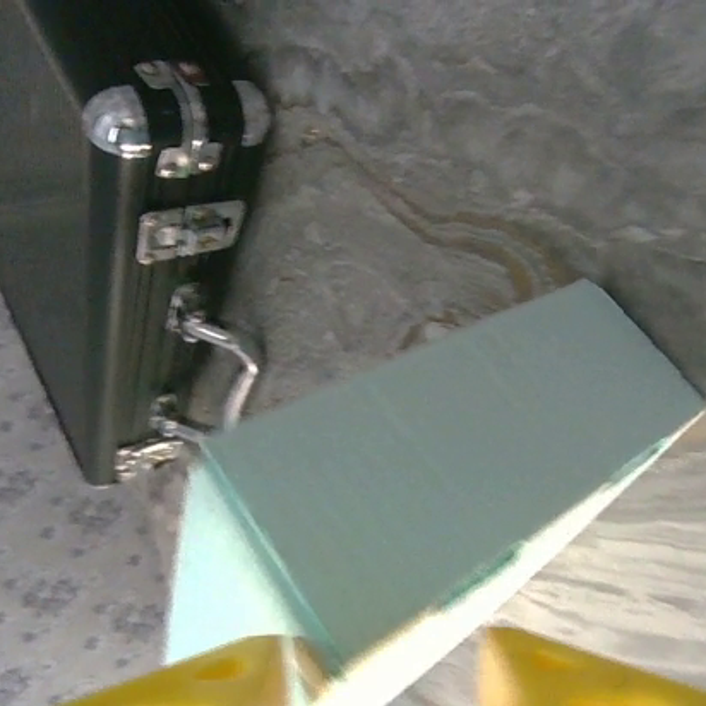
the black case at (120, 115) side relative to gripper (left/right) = left
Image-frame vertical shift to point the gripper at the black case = up
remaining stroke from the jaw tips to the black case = 15.8cm
